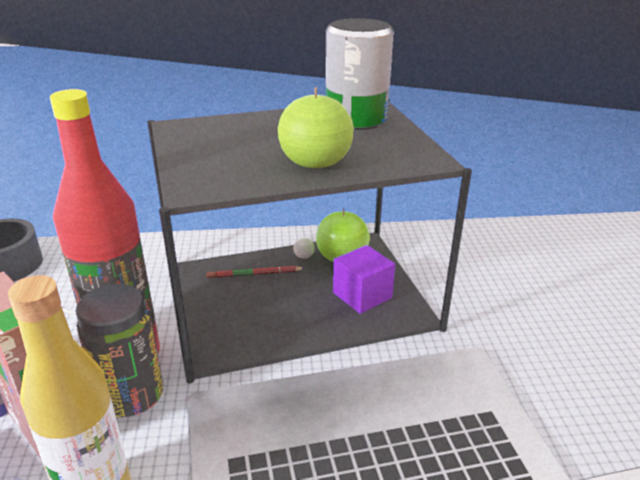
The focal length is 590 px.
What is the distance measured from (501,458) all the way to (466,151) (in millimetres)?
2664

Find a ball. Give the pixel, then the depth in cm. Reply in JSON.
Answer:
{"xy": [304, 248], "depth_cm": 81.1}

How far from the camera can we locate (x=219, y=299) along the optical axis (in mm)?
751

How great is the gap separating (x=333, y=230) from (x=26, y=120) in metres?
3.17

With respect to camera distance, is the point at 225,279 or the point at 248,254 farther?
the point at 248,254

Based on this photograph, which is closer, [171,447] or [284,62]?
[171,447]

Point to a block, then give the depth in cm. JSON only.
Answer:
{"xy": [363, 278], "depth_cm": 70.2}

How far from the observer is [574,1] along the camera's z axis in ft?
11.10

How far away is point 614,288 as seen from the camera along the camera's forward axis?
78.9 cm

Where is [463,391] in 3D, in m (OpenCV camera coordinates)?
(0.149, 0.157, 0.617)

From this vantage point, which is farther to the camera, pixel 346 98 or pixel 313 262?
pixel 313 262

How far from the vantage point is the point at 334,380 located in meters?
0.63

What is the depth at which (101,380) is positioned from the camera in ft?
1.48

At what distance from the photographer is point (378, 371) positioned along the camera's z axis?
0.64 m

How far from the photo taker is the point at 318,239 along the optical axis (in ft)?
2.62

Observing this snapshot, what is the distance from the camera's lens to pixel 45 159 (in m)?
2.94

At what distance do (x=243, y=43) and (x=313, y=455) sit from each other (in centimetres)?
394.8

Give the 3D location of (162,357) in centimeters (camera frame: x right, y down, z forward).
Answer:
(-17.8, 13.3, 67.3)

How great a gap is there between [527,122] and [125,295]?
127.62 inches
